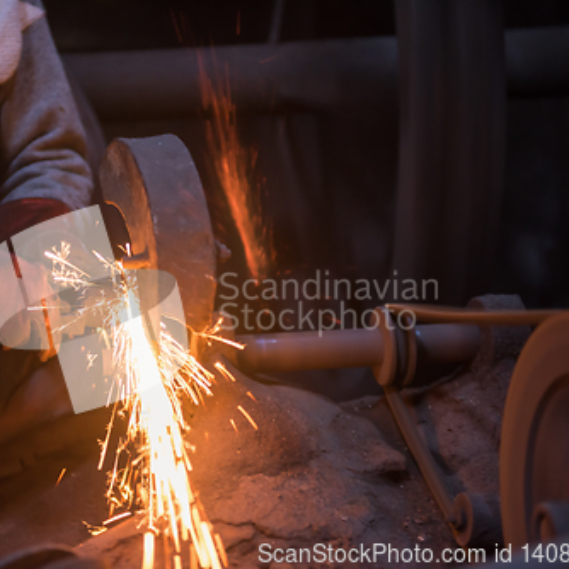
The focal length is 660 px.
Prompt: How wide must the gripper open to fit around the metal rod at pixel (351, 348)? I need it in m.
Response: 0.072 meters

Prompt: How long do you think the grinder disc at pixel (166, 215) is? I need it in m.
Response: 0.284 meters

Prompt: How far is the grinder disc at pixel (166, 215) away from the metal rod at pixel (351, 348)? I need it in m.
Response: 0.597 meters

